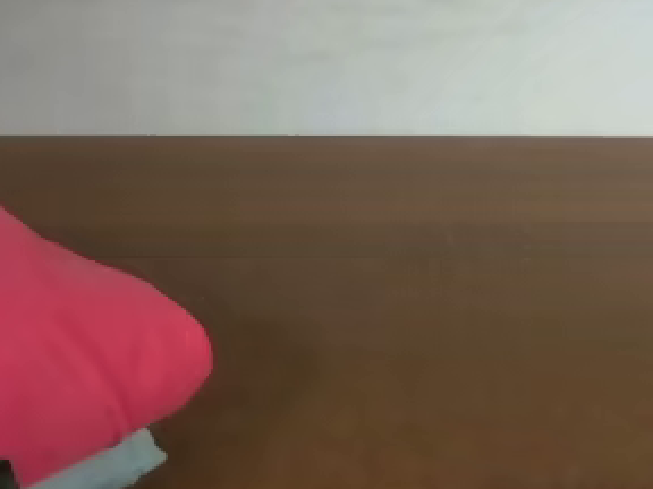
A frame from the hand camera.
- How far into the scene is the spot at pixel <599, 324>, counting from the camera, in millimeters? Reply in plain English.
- The spot at pixel <599, 324> sits 402 mm from the camera.
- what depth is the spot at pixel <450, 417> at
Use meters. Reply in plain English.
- From where the picture was taken, the spot at pixel <450, 417> is about 0.344 m away.
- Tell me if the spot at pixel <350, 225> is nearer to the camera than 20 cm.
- no
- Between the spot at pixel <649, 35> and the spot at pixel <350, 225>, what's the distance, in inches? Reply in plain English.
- The distance separating the spot at pixel <649, 35> and the spot at pixel <350, 225> is roughly 12.1 in.
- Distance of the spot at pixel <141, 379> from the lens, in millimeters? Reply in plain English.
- The spot at pixel <141, 379> is at a depth of 260 mm.
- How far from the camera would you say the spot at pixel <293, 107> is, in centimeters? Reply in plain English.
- The spot at pixel <293, 107> is at a depth of 61.7 cm.
